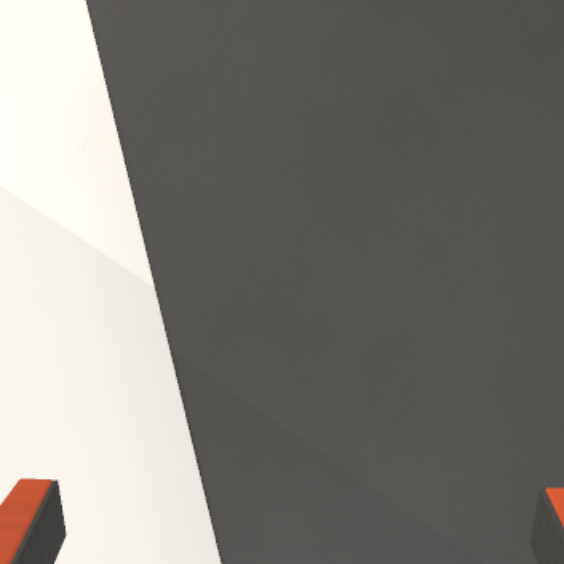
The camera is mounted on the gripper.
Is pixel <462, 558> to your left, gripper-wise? no
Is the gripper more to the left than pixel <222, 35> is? no
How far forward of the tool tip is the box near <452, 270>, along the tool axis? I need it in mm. 61 mm
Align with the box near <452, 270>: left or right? right
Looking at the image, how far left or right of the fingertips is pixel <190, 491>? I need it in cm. 3.0 cm to the left
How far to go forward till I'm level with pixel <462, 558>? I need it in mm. 38 mm
